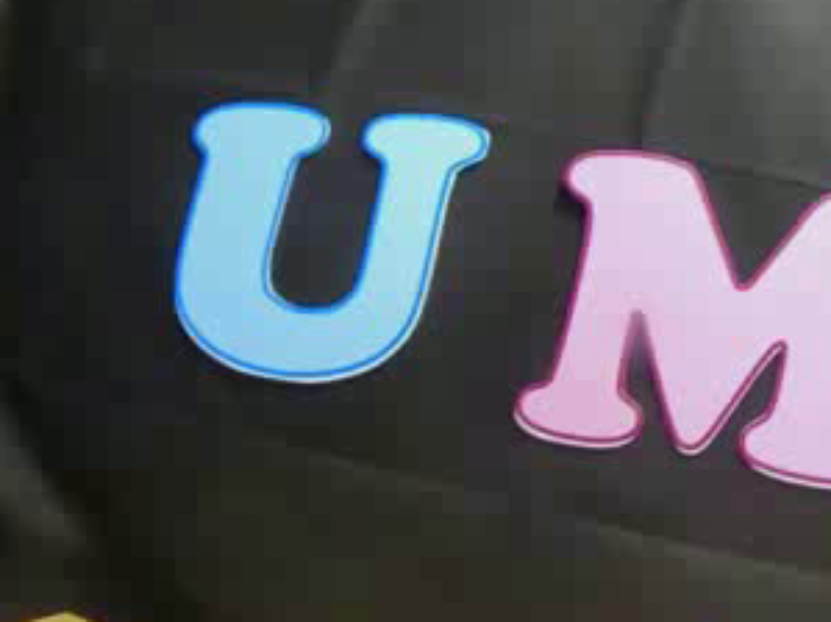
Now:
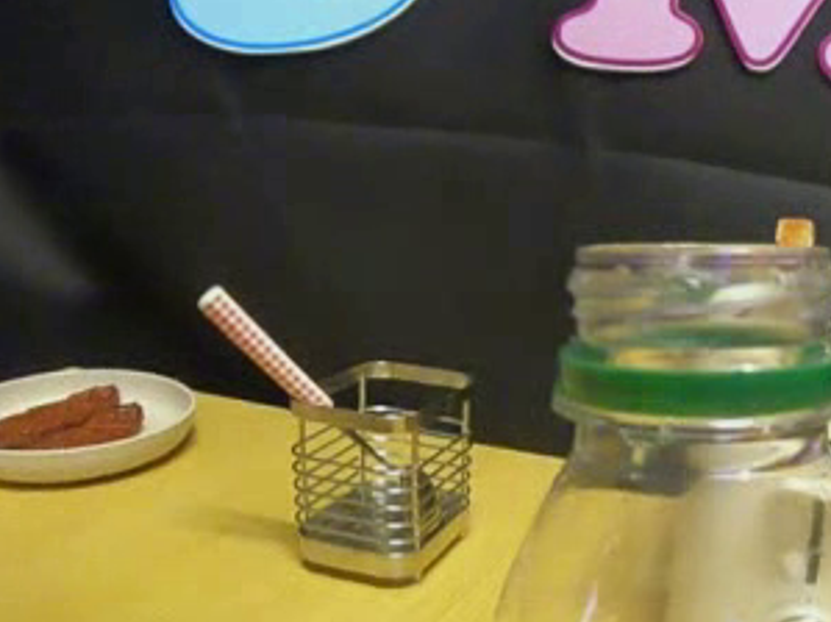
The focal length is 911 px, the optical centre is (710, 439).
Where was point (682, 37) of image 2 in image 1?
[626, 418]
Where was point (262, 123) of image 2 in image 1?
[255, 437]
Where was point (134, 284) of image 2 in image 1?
[129, 552]
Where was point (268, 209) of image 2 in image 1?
[255, 517]
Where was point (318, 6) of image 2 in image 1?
[311, 339]
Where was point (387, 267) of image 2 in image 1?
[363, 591]
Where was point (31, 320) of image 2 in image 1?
[21, 553]
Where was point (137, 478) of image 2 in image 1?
out of view
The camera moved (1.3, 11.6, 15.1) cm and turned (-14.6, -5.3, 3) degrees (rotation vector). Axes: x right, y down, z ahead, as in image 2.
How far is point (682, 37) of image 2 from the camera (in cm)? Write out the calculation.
Same point in image 1: (626, 418)
Lens distortion: too large to triangulate
Depth ≈ 60.6 cm
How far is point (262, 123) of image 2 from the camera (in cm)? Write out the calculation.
Same point in image 1: (255, 437)
Lens distortion: too large to triangulate
Depth ≈ 66.2 cm
